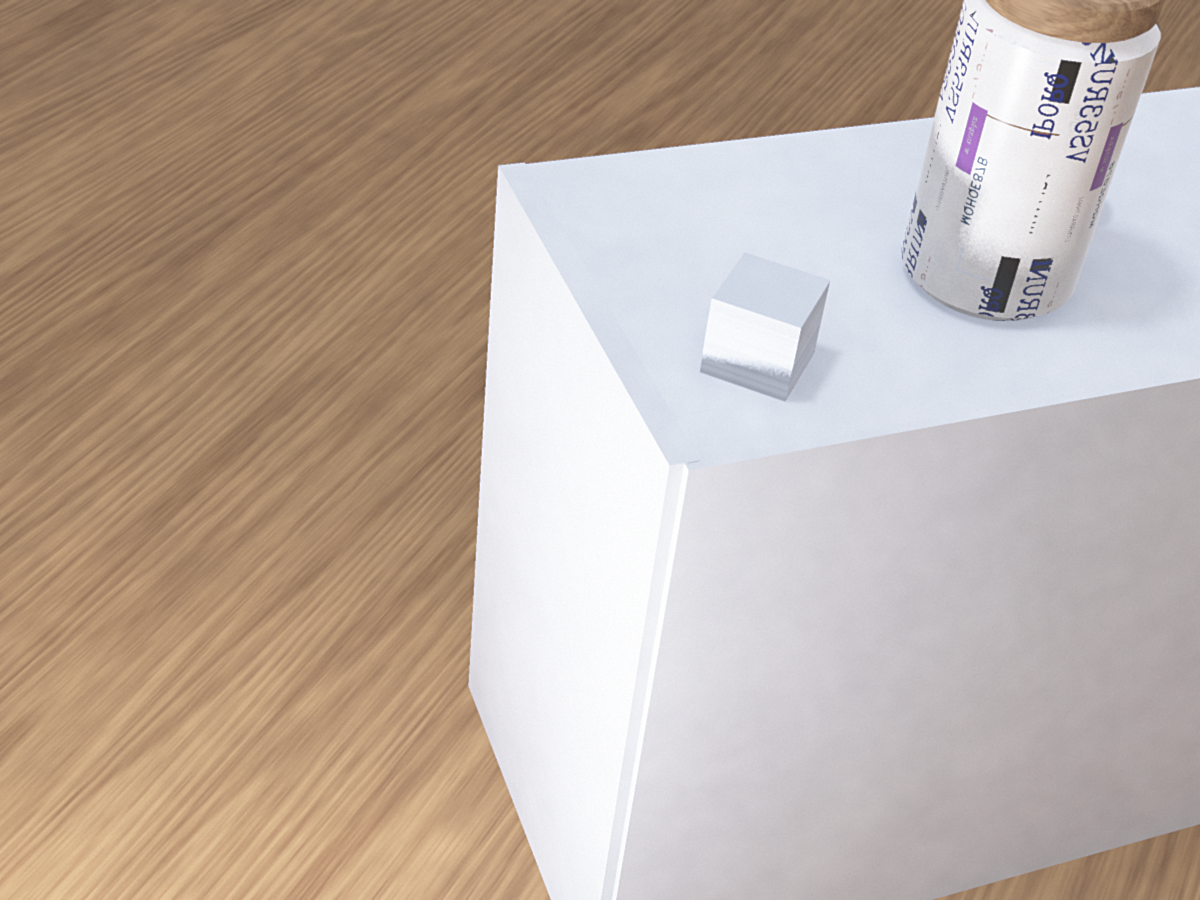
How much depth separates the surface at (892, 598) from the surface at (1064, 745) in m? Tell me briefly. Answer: Roughly 0.130m farther from the camera.
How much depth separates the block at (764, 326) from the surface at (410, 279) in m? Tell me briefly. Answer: Roughly 0.632m farther from the camera.
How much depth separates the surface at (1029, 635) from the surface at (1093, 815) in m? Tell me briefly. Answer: Roughly 0.136m farther from the camera.
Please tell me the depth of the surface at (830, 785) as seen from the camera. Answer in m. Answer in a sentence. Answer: The camera is 0.752m from the surface at (830, 785).
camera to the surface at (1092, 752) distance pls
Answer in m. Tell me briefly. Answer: Maybe 0.818m.
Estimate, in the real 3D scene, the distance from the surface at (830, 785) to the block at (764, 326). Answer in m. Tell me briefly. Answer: ~0.254m
